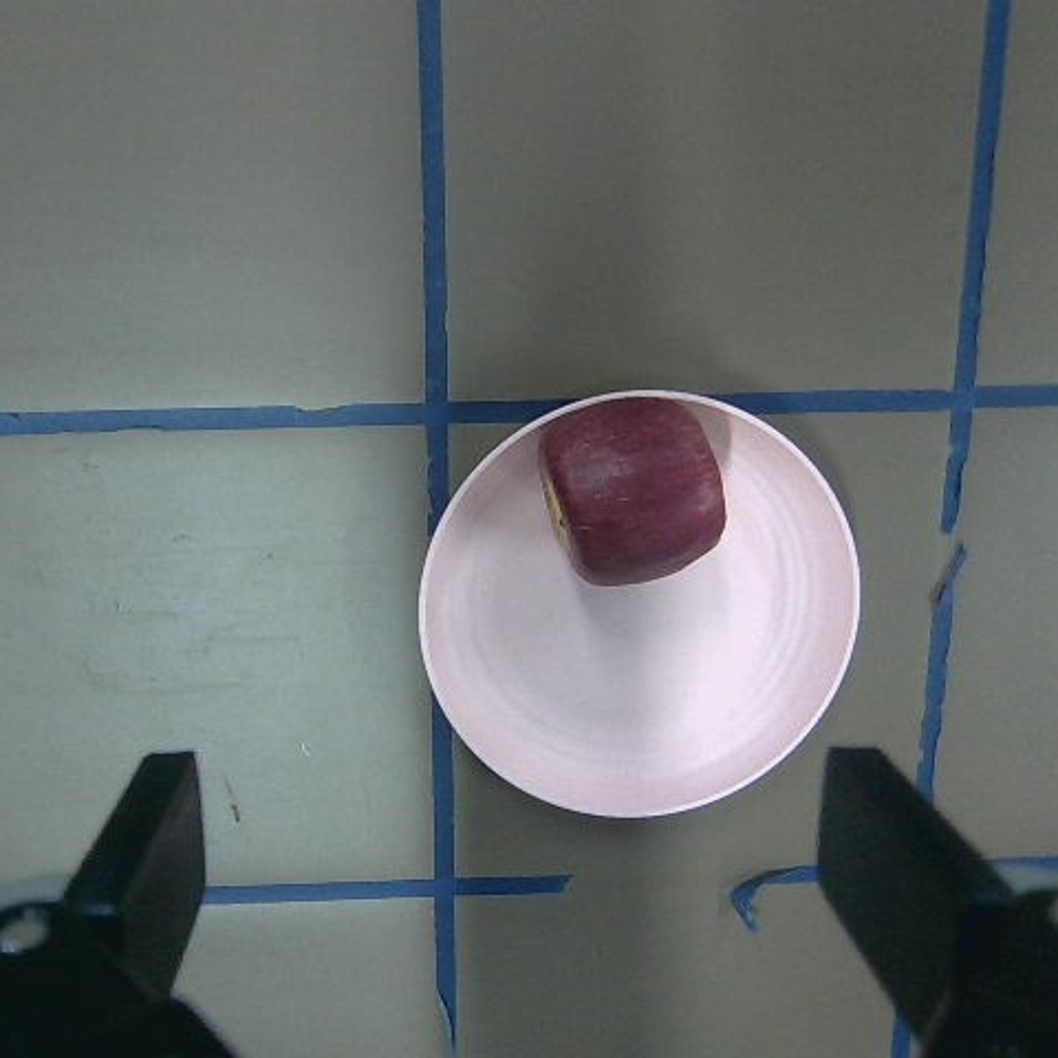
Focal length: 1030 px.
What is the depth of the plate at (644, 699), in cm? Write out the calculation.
Actual span ≈ 19.7 cm
Edge pixels: (482, 760), (794, 448)
Apparent span = √((794 - 482)² + (760 - 448)²) = 441 px
Depth = focal length × actual span / apparent span = 1030 × 19.7 / 441 = 46.0 cm
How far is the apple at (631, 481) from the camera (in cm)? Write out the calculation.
Actual span ≈ 7.4 cm
Edge pixels: (608, 399), (658, 575)
Apparent span = √((658 - 608)² + (575 - 399)²) = 183 px
Depth = focal length × actual span / apparent span = 1030 × 7.4 / 183 = 41.7 cm
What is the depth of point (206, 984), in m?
0.53
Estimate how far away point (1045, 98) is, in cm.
44.5
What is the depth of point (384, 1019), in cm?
53.2
